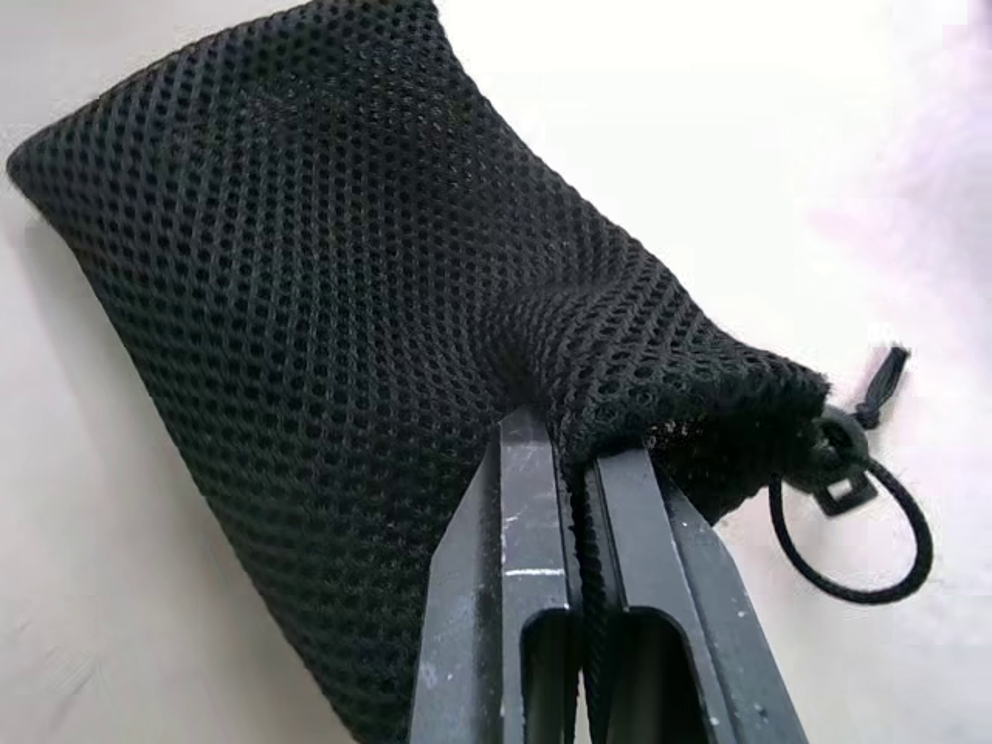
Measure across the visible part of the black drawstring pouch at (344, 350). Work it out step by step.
Real size ~ 9.4 cm
Edges: (185, 460), (574, 192)
Apparent size = sqrt((574 - 185)**2 + (460 - 192)**2) = 472 px
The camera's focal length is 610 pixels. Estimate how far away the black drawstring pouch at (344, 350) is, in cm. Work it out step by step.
Distance from the camera = focal length * real size / apparent size = 610 * 9.4 / 472 = 12.1 cm
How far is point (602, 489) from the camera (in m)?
0.068
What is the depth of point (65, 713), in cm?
9.8
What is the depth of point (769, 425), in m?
0.083
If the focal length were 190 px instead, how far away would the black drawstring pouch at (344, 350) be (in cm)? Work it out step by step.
Distance from the camera = focal length * real size / apparent size = 190 * 9.4 / 472 = 3.8 cm
